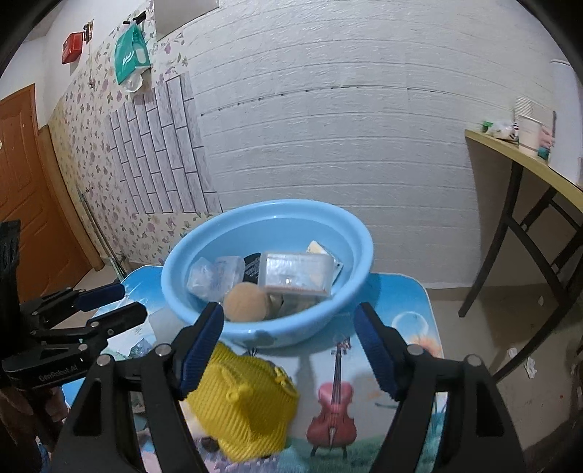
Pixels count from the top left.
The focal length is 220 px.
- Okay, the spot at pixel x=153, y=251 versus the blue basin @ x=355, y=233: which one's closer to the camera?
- Pretty sure it's the blue basin @ x=355, y=233.
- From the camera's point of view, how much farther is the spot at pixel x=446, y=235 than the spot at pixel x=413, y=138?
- About 5.6 inches.
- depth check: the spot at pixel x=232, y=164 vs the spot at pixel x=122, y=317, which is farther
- It's the spot at pixel x=232, y=164.
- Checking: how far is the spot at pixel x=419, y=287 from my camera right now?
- About 11.2 inches from the camera.
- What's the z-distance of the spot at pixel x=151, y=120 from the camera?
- Roughly 27.2 inches from the viewpoint.
